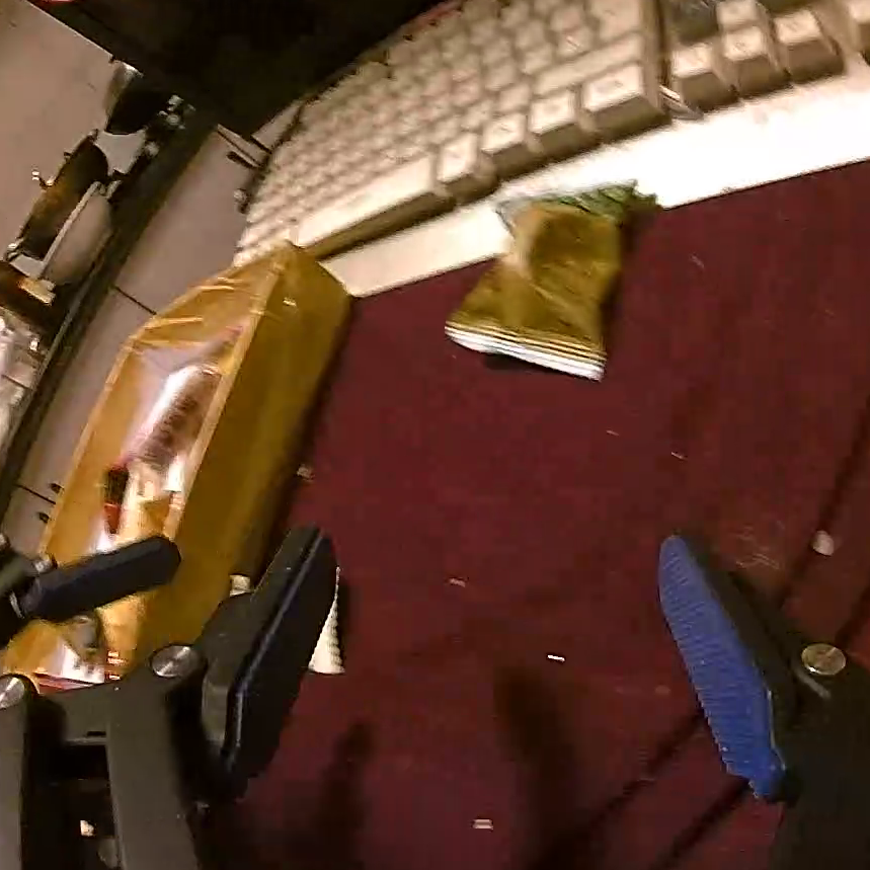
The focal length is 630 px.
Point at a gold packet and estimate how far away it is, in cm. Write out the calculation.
Location: (549, 297)
Endpoints: (520, 361), (572, 193)
Apparent size = √((572 − 520)² + (361 − 193)²) = 176 px
Physical size ≈ 5.3 cm
Depth = focal length × physical size / apparent size = 630 × 5.3 / 176 = 19.0 cm
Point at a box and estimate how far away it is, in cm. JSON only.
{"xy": [265, 327], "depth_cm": 24.1}
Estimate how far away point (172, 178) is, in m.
1.008
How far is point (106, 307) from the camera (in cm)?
91.3
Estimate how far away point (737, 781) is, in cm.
9.3
